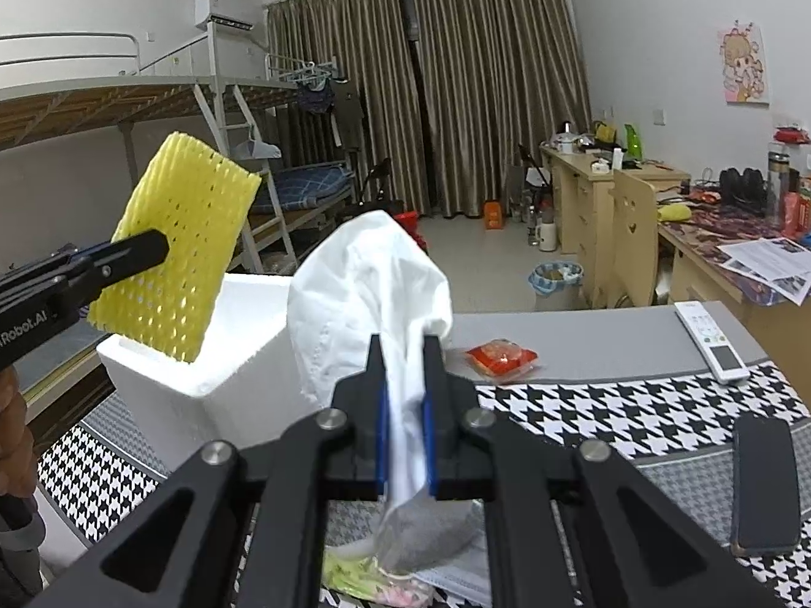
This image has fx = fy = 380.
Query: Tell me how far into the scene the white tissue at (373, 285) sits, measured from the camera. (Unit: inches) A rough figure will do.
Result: Somewhere near 5 in.
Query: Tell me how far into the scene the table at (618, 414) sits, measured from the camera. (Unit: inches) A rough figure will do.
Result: Somewhere near 12 in.
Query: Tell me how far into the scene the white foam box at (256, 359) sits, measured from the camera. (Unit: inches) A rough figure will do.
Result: Somewhere near 9 in.
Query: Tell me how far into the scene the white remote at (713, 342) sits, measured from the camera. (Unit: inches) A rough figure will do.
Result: Somewhere near 14 in.
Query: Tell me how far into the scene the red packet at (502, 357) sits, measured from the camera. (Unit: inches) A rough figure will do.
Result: Somewhere near 16 in.
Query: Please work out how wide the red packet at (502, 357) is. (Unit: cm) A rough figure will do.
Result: Just about 7 cm.
